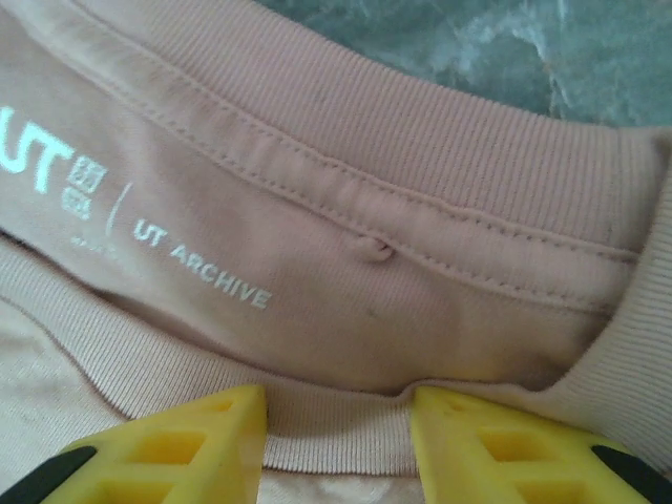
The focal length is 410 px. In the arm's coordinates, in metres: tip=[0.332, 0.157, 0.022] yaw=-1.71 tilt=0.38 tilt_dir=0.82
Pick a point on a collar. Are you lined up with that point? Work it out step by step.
Collar: at (441, 147)
Spot straight below the gripper: (341, 402)
Error right in the image ≈ 0.019 m
Error up in the image ≈ 0.056 m
Image right, in the arm's axes = (cos(yaw), sin(yaw)) = (cos(-1.71), sin(-1.71)) = (-0.139, -0.990)
Image up, in the arm's axes = (-sin(yaw), cos(yaw)) = (0.990, -0.139)
Move = error right * image right + error up * image up = 0.019 * (-0.139, -0.990) + 0.056 * (0.990, -0.139) = (0.053, -0.027) m
Goal = tip + move = (0.332, 0.157) + (0.053, -0.027) = (0.385, 0.130) m
Distance to move = sqrt(0.053^2 + (-0.027)^2) = 0.059 m
Lined up (within 0.02 m)? 0.059 >= 0.02, so no
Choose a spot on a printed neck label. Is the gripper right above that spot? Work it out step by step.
Printed neck label: at (201, 264)
Spot straight below the gripper: (341, 402)
Error right in the image ≈ -0.027 m
Error up in the image ≈ 0.033 m
Image right, in the arm's axes = (cos(yaw), sin(yaw)) = (cos(-1.71), sin(-1.71)) = (-0.139, -0.990)
Image up, in the arm's axes = (-sin(yaw), cos(yaw)) = (0.990, -0.139)
Move = error right * image right + error up * image up = -0.027 * (-0.139, -0.990) + 0.033 * (0.990, -0.139) = (0.036, 0.022) m
Goal = tip + move = (0.332, 0.157) + (0.036, 0.022) = (0.368, 0.179) m
Distance to move = sqrt(0.036^2 + 0.022^2) = 0.042 m
Lined up (within 0.02 m)? 0.042 >= 0.02, so no
